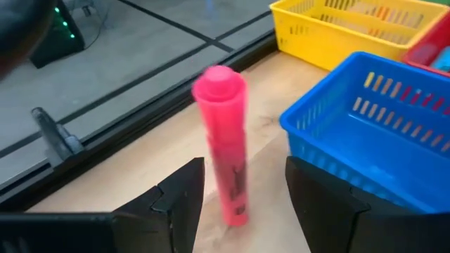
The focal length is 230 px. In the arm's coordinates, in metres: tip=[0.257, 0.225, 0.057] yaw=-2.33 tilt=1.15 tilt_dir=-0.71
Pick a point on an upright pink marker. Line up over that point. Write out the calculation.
Upright pink marker: at (226, 141)
Going straight down, the gripper lands at: (247, 168)
Offset right in the image ≈ -0.007 m
Offset up in the image ≈ -0.004 m
Image right, in the arm's axes = (cos(yaw), sin(yaw)) = (cos(-2.33), sin(-2.33)) = (-0.688, -0.725)
Image up, in the arm's axes = (-sin(yaw), cos(yaw)) = (0.725, -0.688)
Move = offset right × image right + offset up × image up = -0.007 × (-0.688, -0.725) + (-0.004) × (0.725, -0.688) = (0.002, 0.008) m
Target = tip + move = (0.257, 0.225) + (0.002, 0.008) = (0.259, 0.233) m
Length of the move = √(0.002² + 0.008²) = 0.008 m
Lined up to begin with (within 0.02 m)? 0.008 < 0.02, so yes
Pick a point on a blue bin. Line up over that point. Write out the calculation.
Blue bin: at (380, 133)
Going straight down, the gripper lands at: (247, 168)
Offset right in the image ≈ 0.117 m
Offset up in the image ≈ 0.073 m
Image right, in the arm's axes = (cos(yaw), sin(yaw)) = (cos(-2.33), sin(-2.33)) = (-0.688, -0.725)
Image up, in the arm's axes = (-sin(yaw), cos(yaw)) = (0.725, -0.688)
Move = offset right × image right + offset up × image up = 0.117 × (-0.688, -0.725) + 0.073 × (0.725, -0.688) = (-0.028, -0.135) m
Target = tip + move = (0.257, 0.225) + (-0.028, -0.135) = (0.229, 0.090) m
Length of the move = √((-0.028)² + (-0.135)²) = 0.138 m
Lined up to begin with (within 0.02 m)? 0.138 ≥ 0.02, so no
